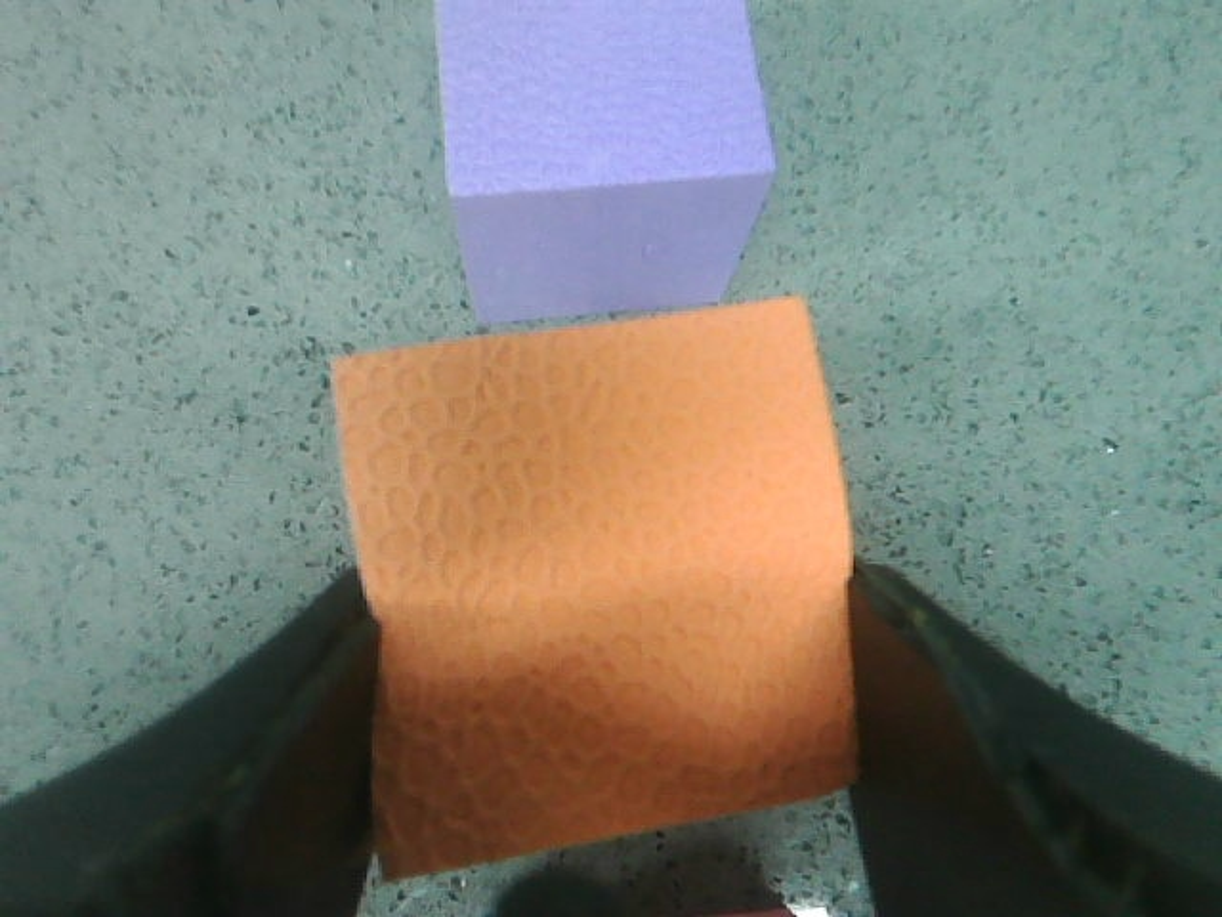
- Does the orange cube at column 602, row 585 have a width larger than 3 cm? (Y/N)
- Y.
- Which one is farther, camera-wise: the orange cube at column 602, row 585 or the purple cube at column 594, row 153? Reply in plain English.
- The more distant is the purple cube.
